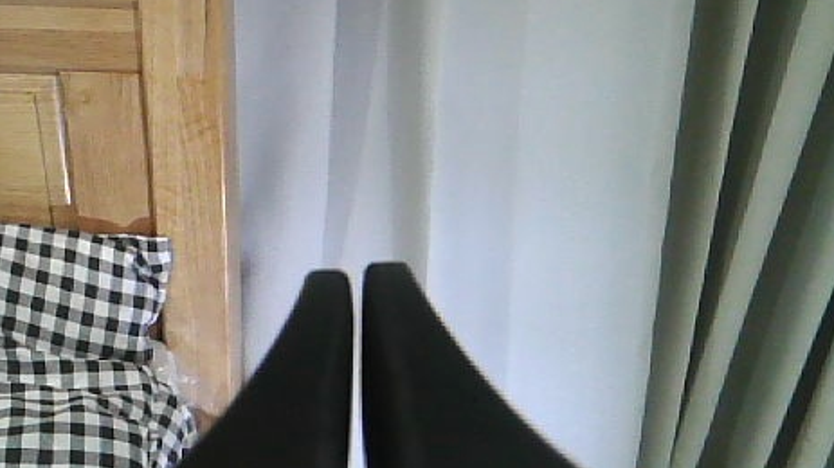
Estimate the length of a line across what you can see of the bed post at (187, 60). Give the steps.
Actual span: about 6.8 cm
Edge pixels: (141, 64), (231, 58)
Span in pixels = sqrt((231 - 141)^2 + (64 - 58)^2) = 90 px
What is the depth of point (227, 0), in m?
0.686
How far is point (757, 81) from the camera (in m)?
0.904
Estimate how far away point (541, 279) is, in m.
0.856
